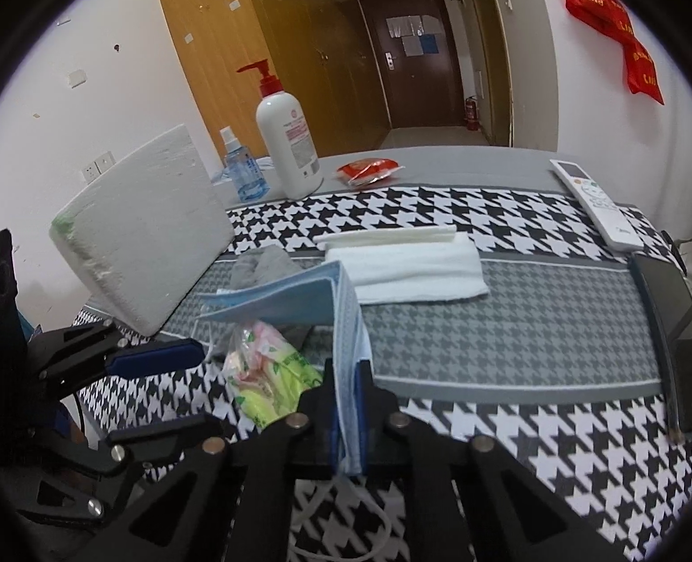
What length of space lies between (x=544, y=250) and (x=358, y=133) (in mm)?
2344

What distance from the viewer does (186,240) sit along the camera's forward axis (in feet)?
0.827

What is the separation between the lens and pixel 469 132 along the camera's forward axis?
2743 mm

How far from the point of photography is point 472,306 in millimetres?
165

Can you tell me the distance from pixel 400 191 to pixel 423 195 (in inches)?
1.12

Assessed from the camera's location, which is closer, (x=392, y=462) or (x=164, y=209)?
(x=392, y=462)

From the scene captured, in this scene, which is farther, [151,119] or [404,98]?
[404,98]

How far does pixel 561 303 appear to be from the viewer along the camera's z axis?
14.4 cm

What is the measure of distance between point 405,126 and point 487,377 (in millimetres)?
3873

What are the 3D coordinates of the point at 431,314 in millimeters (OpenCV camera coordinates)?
(55, 21, 169)

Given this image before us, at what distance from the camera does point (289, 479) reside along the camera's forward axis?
0.057 m

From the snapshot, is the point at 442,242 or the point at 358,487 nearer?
the point at 358,487

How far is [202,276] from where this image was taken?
280 millimetres

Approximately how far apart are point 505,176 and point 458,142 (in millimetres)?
2799

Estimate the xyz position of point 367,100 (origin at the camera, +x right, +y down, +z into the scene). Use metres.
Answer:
(0.216, -1.864, 2.363)

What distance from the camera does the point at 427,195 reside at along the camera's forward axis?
0.282m

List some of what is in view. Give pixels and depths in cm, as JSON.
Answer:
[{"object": "folded white towel", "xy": [409, 269], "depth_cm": 19.0}, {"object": "houndstooth counter", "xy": [524, 332], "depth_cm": 14.0}]

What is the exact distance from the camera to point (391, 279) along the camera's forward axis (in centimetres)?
19.3
